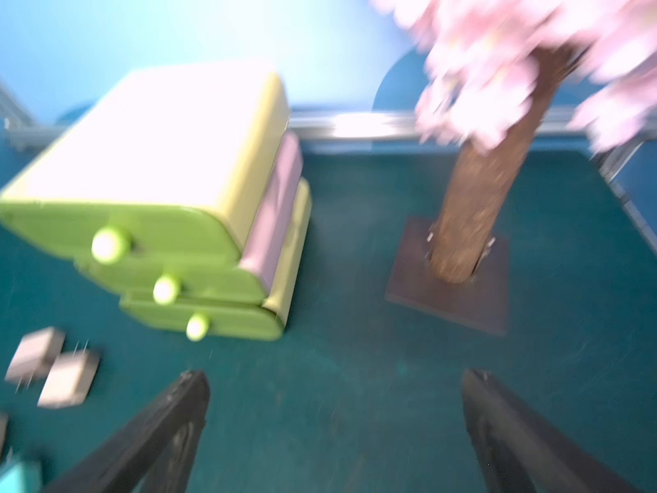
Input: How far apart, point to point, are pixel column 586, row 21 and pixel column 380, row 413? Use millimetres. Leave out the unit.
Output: 322
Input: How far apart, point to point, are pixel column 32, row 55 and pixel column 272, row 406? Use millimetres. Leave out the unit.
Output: 721
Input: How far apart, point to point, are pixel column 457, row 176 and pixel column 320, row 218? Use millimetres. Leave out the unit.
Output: 253
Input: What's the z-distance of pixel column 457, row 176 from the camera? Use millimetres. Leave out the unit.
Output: 262
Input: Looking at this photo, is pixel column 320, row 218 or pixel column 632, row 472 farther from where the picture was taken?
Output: pixel column 320, row 218
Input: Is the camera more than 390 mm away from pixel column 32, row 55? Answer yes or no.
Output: Yes.
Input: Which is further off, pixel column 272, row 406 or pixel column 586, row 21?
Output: pixel column 272, row 406
